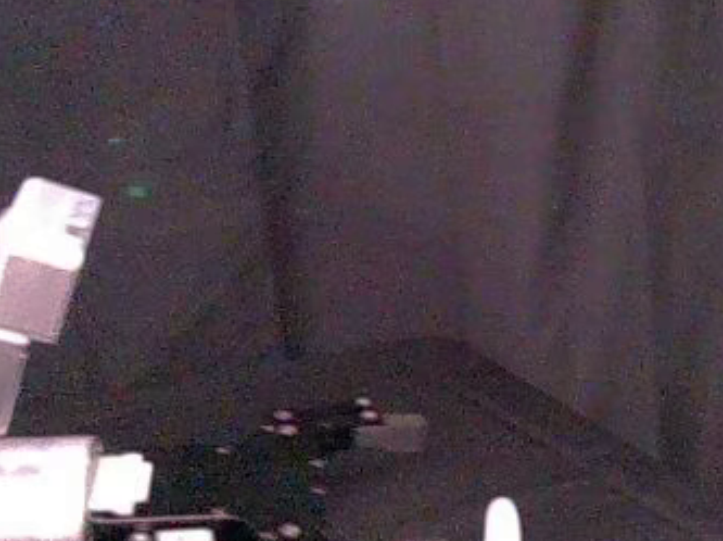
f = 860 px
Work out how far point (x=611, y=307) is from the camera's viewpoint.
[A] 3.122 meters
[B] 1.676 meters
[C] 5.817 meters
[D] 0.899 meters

D

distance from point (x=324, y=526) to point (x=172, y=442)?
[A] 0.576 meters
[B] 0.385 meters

B

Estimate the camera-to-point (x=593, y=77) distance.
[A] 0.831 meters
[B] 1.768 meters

A

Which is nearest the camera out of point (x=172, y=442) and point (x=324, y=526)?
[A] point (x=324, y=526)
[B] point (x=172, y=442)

A

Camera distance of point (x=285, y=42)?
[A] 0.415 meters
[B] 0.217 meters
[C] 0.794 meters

C

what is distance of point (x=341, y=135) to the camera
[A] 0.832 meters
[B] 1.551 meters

A

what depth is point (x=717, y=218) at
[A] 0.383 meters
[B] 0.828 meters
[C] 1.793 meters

B

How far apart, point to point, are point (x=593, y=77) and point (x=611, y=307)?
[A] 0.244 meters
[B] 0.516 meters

A

